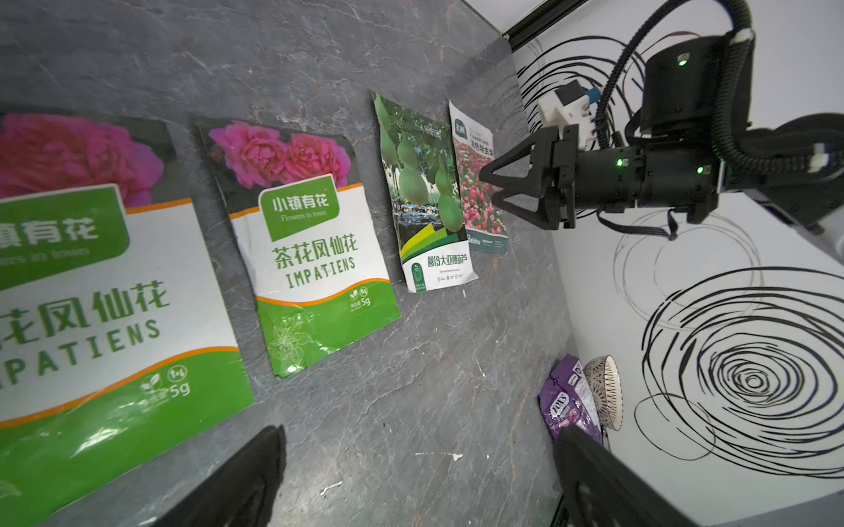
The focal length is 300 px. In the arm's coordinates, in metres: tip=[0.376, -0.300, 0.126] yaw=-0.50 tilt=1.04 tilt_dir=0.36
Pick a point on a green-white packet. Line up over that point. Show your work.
Green-white packet: pixel (91, 282)
Spot straight below the gripper: (270, 395)
Gap right in the image ≈ -0.081 m
Gap up in the image ≈ 0.052 m
Image right, in the arm's axes = (cos(yaw), sin(yaw)) = (cos(-0.50), sin(-0.50)) = (0.878, -0.479)
Image up, in the arm's axes = (-sin(yaw), cos(yaw)) = (0.479, 0.878)
Move = gap right · image right + gap up · image up = -0.081 · (0.878, -0.479) + 0.052 · (0.479, 0.878) = (-0.046, 0.084) m
Goal = tip + move = (0.376, -0.300) + (-0.046, 0.084) = (0.330, -0.216) m
Length of the move = √((-0.046)² + 0.084²) = 0.096 m
Already lined up (within 0.02 m)? 0.096 ≥ 0.02, so no
